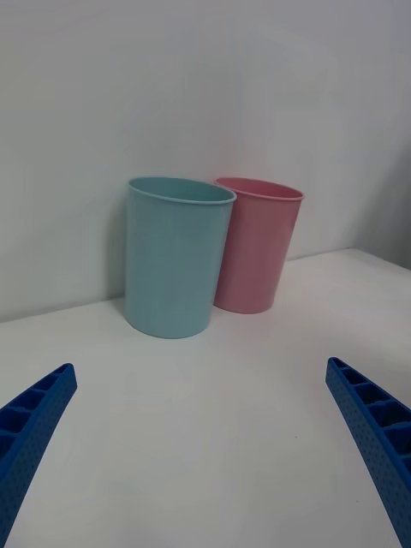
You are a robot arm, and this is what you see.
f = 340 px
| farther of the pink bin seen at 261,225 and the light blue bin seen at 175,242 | The pink bin. |
